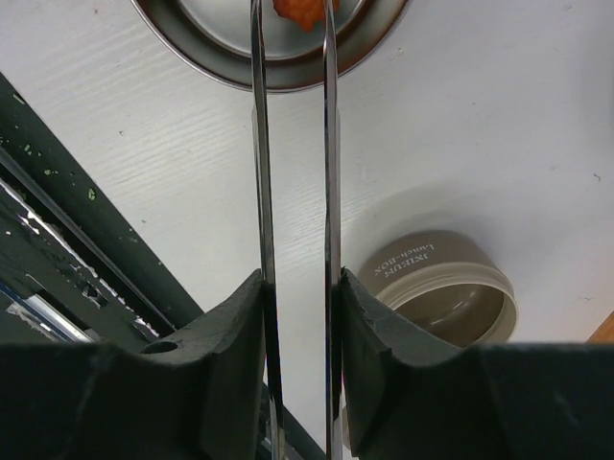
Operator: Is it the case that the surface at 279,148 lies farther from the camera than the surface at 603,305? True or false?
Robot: false
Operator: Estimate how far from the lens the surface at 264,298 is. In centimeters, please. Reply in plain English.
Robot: Maybe 11.8 cm.
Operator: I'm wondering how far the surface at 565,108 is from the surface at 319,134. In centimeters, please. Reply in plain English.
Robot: About 15.3 cm apart.
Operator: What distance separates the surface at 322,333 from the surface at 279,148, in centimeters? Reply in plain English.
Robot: Around 17.6 cm, point to point.
